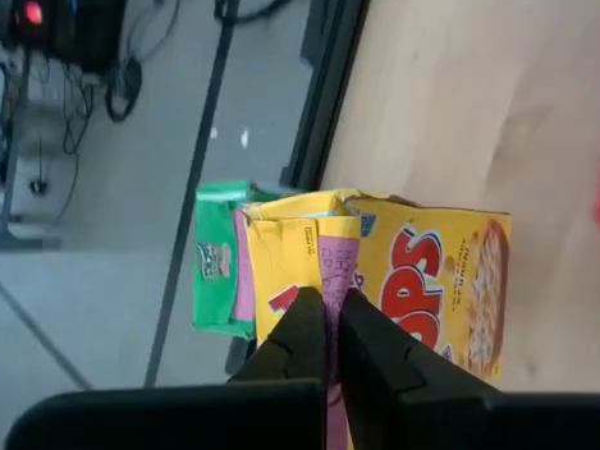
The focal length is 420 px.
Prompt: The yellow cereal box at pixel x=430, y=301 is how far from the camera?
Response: Maybe 14.7 centimeters.

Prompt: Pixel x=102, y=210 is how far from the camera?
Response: Maybe 213.6 centimeters.

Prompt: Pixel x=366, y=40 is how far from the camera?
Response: Maybe 29.4 centimeters.

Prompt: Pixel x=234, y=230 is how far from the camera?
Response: Maybe 19.7 centimeters.

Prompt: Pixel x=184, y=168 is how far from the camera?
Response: Maybe 174.3 centimeters.

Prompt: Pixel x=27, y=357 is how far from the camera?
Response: Maybe 261.3 centimeters.

